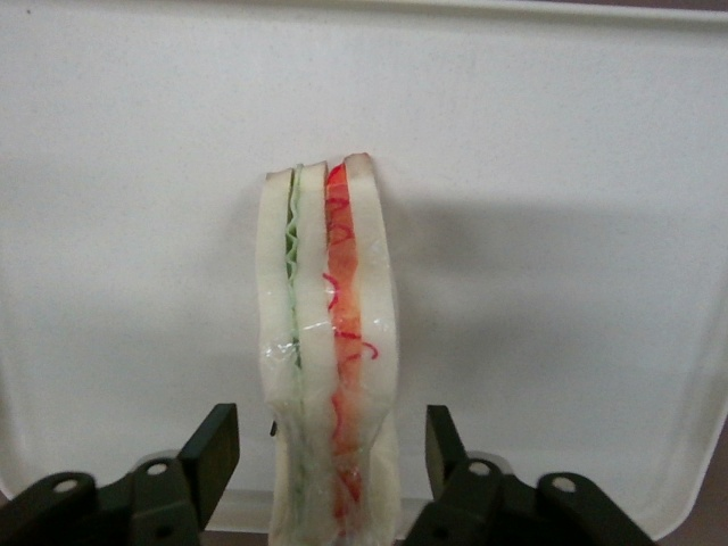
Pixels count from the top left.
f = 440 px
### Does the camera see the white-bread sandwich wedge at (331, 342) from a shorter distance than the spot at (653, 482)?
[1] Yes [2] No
1

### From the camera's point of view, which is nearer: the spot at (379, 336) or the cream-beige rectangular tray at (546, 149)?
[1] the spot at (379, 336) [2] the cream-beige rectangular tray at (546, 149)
1

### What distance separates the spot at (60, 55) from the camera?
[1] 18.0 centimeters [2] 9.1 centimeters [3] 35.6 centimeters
1

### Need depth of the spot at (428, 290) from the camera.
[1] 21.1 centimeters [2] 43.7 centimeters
1

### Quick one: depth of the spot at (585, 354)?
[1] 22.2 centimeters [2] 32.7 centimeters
1

